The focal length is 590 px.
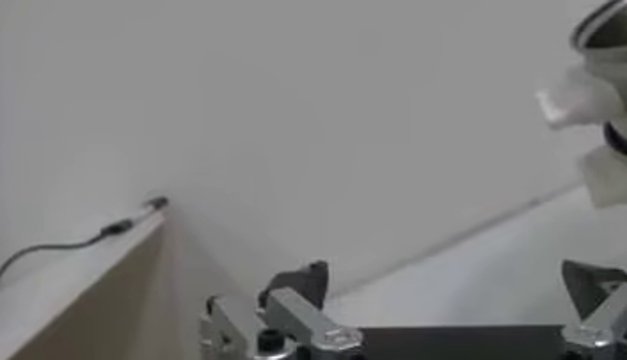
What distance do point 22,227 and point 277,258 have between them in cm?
33.9

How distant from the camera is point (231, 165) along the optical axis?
759 mm

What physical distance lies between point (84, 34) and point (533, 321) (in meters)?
0.606

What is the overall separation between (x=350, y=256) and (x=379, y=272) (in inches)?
1.67

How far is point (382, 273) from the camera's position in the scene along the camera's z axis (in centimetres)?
76.5

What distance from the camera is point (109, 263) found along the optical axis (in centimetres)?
66.6

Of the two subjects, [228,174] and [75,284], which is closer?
[75,284]

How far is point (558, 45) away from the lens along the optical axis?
63.7 cm

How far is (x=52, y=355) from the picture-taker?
891mm

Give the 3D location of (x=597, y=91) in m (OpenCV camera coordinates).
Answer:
(0.169, -0.052, 0.323)

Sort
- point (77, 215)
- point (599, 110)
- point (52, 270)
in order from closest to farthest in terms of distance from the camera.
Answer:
point (599, 110) < point (52, 270) < point (77, 215)

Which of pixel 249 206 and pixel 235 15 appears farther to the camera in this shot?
pixel 249 206

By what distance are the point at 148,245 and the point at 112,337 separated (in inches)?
5.89

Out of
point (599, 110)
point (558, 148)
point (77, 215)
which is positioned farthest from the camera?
point (77, 215)

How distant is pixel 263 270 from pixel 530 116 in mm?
395

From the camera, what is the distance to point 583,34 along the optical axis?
0.389 meters

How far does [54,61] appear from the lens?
76.2 cm

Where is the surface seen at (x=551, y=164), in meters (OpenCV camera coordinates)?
(0.293, -0.018, 0.683)

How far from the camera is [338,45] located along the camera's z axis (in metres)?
0.686

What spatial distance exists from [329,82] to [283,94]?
5.9 centimetres

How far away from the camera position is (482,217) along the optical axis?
2.360 feet

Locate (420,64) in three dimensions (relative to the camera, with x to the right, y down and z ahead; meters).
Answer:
(0.127, -0.136, 0.675)

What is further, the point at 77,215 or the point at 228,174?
the point at 77,215
